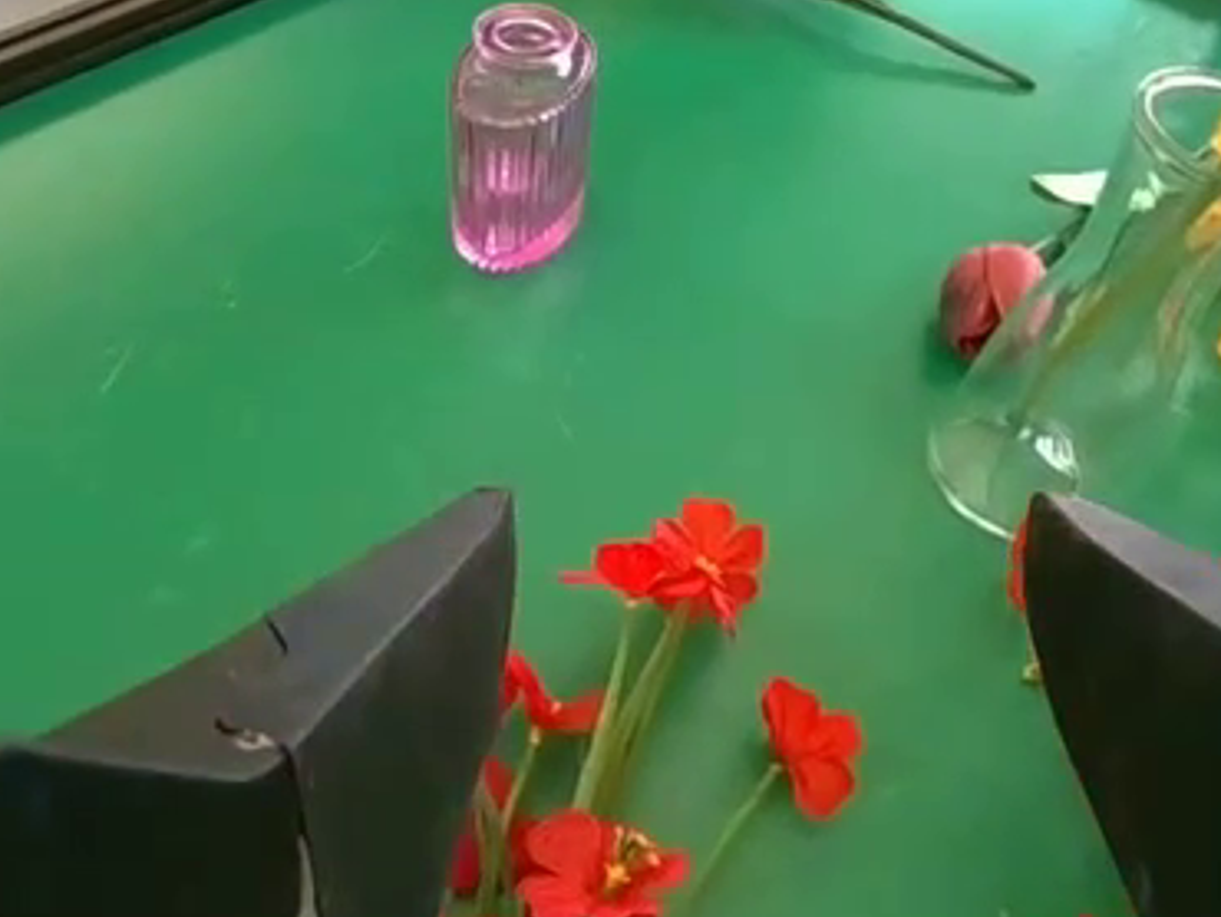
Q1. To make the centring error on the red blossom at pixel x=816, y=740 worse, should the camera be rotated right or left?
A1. left

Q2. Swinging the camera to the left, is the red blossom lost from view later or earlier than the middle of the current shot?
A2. earlier

